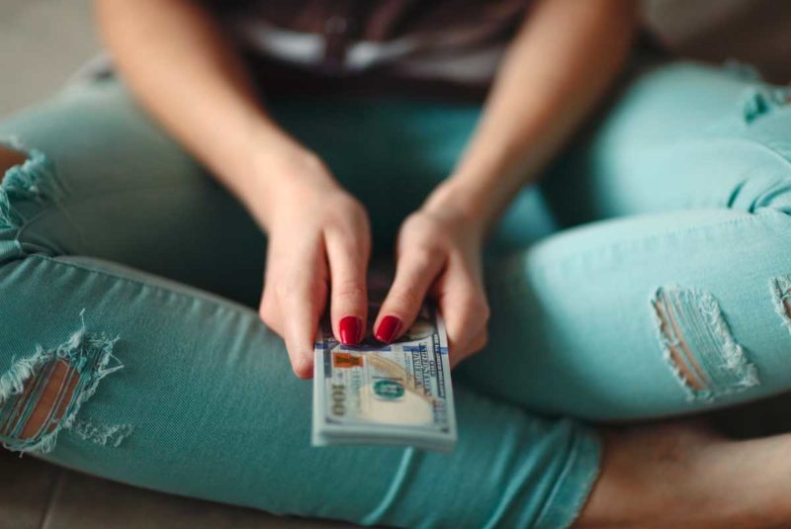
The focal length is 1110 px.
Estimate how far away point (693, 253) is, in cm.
59.7
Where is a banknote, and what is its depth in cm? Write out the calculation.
Pixel: (385, 386)
Edge pixels: (313, 396), (450, 376)
Size in the image = sqrt((450 - 313)**2 + (396 - 376)**2) = 138 px
Actual size ~ 6.7 cm
Distance = focal length * actual size / size in the image = 1110 * 6.7 / 138 = 53.9 cm
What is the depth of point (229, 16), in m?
0.78
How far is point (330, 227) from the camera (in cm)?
59.8
